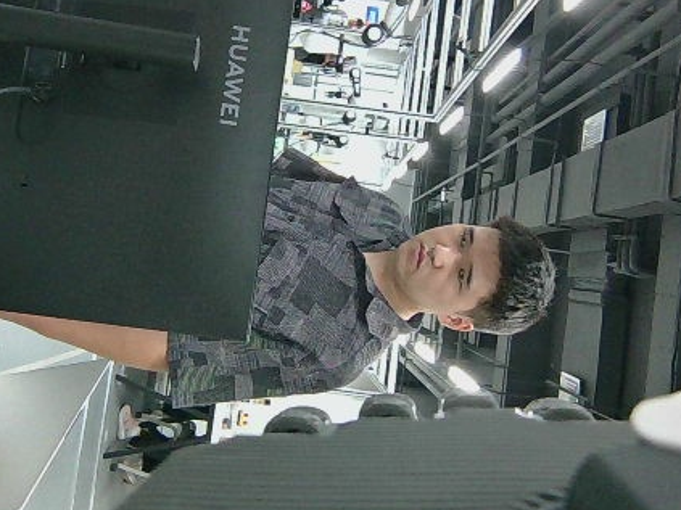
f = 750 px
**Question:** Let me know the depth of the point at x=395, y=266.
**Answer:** 116.0 cm.

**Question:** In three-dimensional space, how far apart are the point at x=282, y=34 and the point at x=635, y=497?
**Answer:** 77.1 cm.

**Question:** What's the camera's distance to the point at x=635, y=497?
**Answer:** 8.0 cm.

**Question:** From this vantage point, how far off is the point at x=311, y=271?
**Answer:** 115.5 cm.

